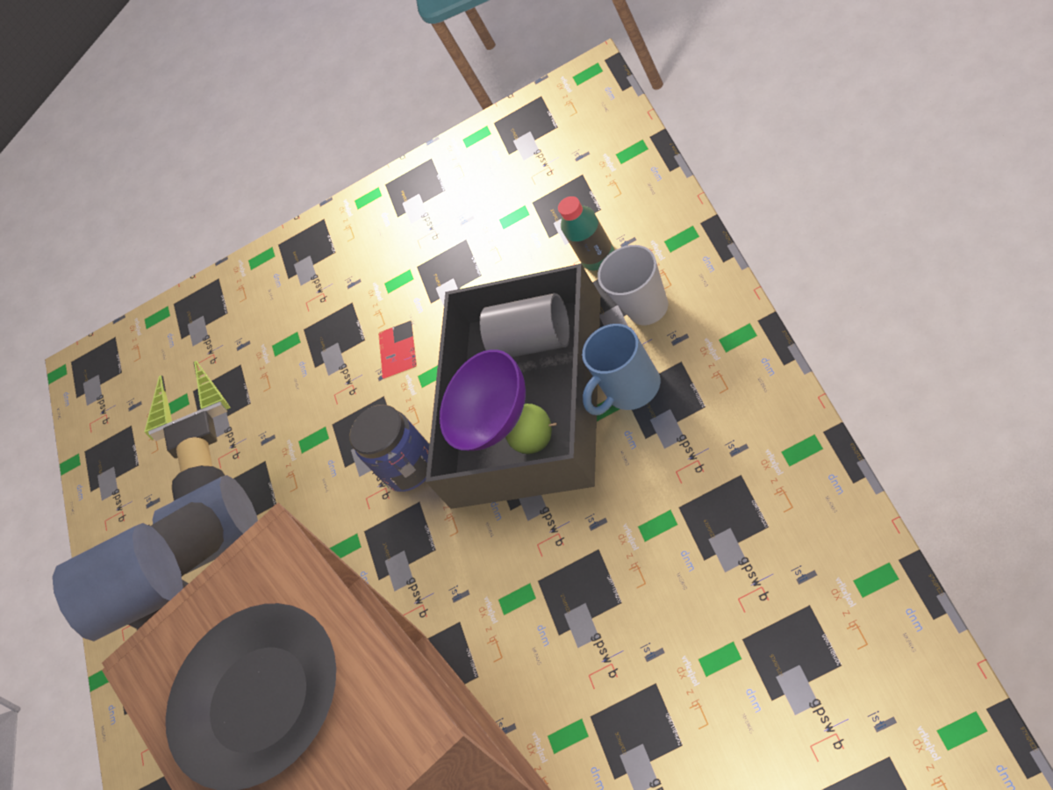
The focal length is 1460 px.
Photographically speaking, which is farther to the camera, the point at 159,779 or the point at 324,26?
the point at 324,26

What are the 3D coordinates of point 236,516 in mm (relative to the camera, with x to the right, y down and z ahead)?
(-373, 156, 1885)

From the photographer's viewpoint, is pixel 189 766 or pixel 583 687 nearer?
pixel 189 766

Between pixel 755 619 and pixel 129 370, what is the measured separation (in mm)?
1125

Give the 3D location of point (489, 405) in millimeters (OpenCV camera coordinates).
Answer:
(-48, 14, 1895)

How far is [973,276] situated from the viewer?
2852mm

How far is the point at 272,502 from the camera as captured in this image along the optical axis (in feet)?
6.674

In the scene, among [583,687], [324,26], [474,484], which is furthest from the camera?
[324,26]

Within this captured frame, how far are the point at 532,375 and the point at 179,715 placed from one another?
72.3 cm

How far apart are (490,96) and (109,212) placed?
3.765 feet

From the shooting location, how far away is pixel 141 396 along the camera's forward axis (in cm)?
225.2

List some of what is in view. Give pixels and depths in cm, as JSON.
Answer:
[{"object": "cup", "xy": [632, 276], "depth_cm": 194.8}, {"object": "mug", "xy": [526, 326], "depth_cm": 189.7}]

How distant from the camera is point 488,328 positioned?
6.286 ft

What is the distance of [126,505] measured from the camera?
2.141 m

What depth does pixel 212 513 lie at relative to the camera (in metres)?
1.863

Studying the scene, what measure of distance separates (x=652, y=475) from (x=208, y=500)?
22.36 inches

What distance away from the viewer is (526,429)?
1.852 metres

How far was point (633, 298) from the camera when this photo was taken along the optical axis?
1878 mm
